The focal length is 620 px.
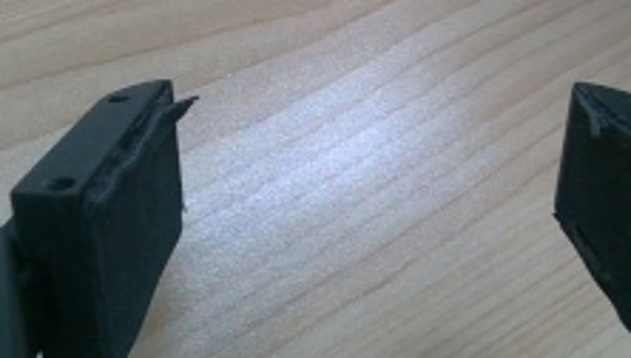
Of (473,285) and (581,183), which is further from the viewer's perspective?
(473,285)

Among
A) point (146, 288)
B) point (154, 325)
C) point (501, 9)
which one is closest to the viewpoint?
point (146, 288)

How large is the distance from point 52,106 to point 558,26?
134 millimetres

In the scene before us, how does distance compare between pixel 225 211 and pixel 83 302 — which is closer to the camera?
pixel 83 302

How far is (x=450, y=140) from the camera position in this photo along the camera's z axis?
0.15 meters

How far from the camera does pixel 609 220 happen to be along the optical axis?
9.0 cm

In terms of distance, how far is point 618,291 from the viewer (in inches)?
3.50

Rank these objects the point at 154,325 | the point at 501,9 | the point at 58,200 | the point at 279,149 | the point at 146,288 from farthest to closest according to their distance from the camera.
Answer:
the point at 501,9 > the point at 279,149 > the point at 154,325 > the point at 146,288 > the point at 58,200

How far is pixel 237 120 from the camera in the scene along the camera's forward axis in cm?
13.8

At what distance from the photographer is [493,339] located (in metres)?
0.13

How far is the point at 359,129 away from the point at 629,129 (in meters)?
0.07

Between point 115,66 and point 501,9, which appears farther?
point 501,9

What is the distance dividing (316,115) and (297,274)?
0.124 ft

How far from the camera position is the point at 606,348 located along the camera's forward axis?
135 mm

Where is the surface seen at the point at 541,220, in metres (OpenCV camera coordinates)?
(0.053, 0.010, 0.144)

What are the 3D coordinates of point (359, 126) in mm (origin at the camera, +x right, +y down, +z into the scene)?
(10, -13, 144)

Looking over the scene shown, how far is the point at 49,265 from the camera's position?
7.1 cm

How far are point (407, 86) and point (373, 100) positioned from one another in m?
0.01

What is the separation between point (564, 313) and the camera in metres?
0.14

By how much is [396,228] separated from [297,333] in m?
0.03

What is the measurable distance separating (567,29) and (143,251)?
139 millimetres

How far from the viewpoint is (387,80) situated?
15.1cm

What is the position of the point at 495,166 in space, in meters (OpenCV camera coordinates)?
(0.044, -0.003, 0.148)
